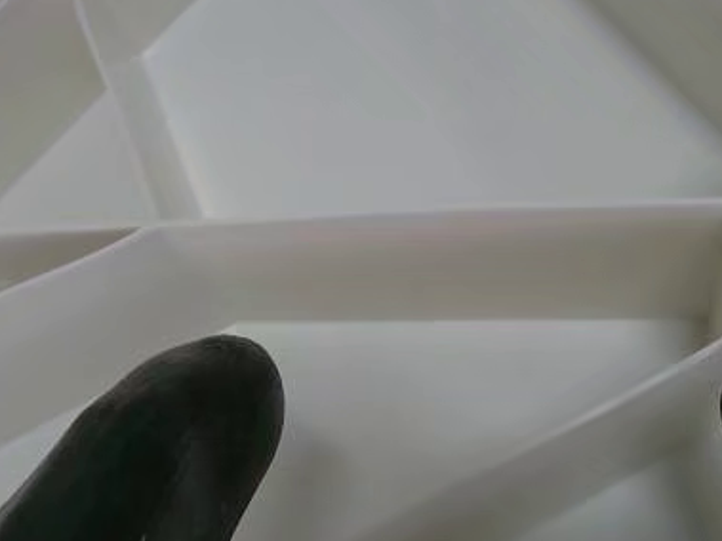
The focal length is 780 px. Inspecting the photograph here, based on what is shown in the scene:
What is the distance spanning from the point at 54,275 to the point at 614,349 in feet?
0.319

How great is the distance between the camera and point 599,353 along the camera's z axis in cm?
13.2

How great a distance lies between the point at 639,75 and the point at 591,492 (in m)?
0.091

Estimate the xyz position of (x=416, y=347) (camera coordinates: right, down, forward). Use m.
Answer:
(0.010, 0.014, 0.142)

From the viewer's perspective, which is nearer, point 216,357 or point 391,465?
point 216,357

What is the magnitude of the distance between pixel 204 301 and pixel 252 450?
0.054 metres

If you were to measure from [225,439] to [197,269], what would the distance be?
0.059 m

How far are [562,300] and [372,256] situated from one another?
3.5 centimetres

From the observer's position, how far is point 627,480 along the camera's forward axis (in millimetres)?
114

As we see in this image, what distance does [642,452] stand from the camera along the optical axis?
0.112 m

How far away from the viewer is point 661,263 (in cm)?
12.4

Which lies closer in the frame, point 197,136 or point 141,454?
point 141,454

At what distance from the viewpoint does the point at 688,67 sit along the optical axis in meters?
0.152

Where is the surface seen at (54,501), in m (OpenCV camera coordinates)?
(-0.025, 0.019, 0.064)

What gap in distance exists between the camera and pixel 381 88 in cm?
18.0

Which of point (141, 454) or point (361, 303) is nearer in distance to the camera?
point (141, 454)

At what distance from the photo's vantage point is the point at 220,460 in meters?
0.079

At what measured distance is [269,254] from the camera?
0.134m

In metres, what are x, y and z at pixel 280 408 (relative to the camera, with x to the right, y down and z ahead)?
(-0.010, 0.018, 0.100)

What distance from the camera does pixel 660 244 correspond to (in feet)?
0.394

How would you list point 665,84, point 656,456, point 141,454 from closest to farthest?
1. point 141,454
2. point 656,456
3. point 665,84

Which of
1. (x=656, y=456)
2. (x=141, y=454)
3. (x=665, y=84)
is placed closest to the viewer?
(x=141, y=454)

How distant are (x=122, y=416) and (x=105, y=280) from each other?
0.220ft
